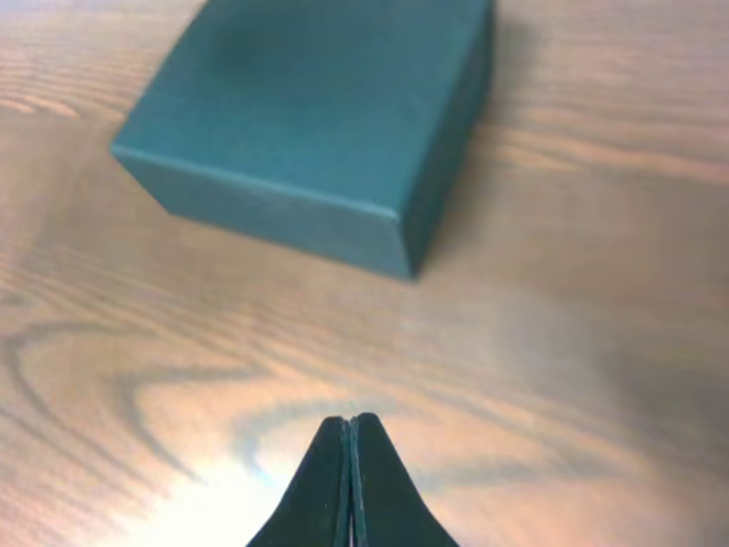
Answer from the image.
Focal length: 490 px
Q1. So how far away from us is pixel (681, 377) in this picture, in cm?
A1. Approximately 26.5 cm.

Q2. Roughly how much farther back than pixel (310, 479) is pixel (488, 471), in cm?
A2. Just about 19.2 cm.

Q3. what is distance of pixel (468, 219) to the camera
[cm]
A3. About 32.9 cm from the camera.

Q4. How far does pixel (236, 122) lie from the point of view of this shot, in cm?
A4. I'd say 29.2 cm.

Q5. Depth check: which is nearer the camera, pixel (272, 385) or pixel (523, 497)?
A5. Pixel (523, 497) is the nearer one.

